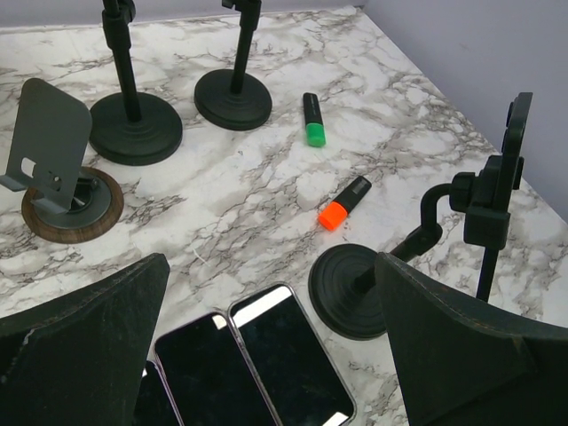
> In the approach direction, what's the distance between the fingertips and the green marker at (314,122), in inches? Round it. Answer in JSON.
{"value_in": 14}
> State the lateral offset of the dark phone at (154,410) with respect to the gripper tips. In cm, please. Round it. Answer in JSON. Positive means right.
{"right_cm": -10}
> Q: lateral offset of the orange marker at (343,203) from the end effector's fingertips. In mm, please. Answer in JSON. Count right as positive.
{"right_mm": 80}
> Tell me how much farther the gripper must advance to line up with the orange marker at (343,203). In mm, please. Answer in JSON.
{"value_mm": 220}
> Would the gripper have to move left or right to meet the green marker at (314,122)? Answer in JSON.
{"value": "right"}
